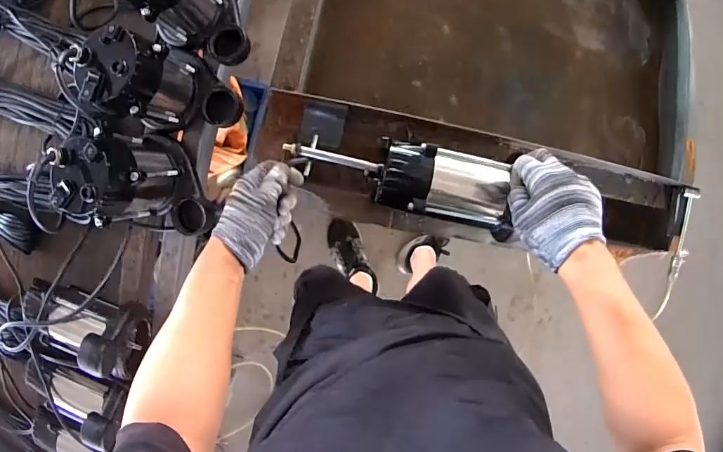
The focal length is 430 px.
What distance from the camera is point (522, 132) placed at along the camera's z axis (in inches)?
28.86

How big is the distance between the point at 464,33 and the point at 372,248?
0.83m

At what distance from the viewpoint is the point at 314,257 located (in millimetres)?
1354

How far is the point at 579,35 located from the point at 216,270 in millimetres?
753

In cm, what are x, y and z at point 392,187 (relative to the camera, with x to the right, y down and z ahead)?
(3.7, -4.7, 52.0)

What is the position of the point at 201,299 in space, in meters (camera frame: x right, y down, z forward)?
(-0.162, 0.078, 0.415)

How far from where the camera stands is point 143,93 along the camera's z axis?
41.4 centimetres

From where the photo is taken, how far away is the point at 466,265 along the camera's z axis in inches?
55.25

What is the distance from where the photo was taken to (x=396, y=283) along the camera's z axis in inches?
55.33

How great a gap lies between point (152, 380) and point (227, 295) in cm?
12.8

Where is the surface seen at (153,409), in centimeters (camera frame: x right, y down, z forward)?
(-19.9, 18.6, 36.2)

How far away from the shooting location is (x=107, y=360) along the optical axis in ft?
1.57

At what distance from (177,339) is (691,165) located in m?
0.86

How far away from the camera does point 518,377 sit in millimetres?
442

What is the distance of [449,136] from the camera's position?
0.59 meters

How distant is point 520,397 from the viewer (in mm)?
397

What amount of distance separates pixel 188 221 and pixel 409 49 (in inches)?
17.47

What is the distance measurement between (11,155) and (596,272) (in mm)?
857
